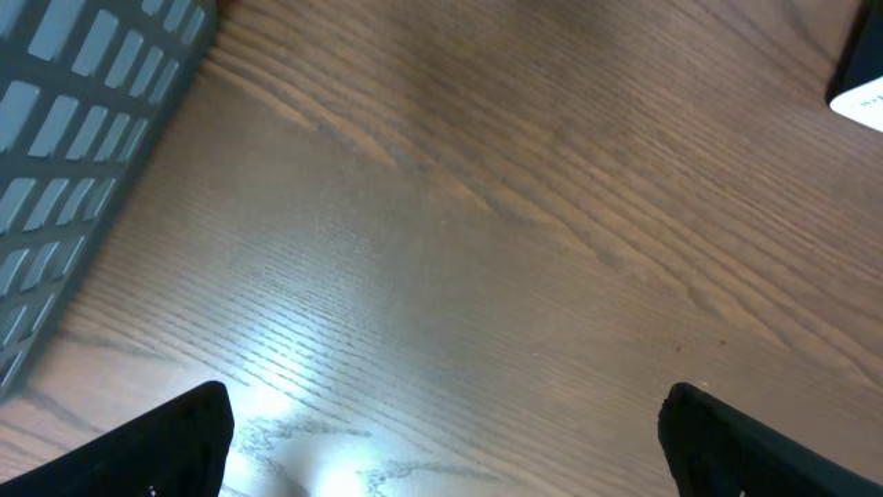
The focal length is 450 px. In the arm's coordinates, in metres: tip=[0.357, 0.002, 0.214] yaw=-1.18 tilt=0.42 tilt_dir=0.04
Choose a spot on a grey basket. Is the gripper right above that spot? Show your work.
Grey basket: at (100, 55)
Where the gripper would land: (395, 275)
Error right in the picture ~ -0.125 m
Error up in the picture ~ 0.107 m
Picture right, in the arm's axes = (cos(yaw), sin(yaw)) = (cos(-1.18), sin(-1.18)) = (0.381, -0.925)
Picture up, in the arm's axes = (-sin(yaw), cos(yaw)) = (0.925, 0.381)
Move = error right * picture right + error up * picture up = -0.125 * (0.381, -0.925) + 0.107 * (0.925, 0.381) = (0.051, 0.156) m
New position = tip + move = (0.357, 0.002) + (0.051, 0.156) = (0.408, 0.158) m
Distance to move = sqrt(0.051**2 + 0.156**2) = 0.164 m
Lined up (within 0.02 m)? 0.164 >= 0.02, so no
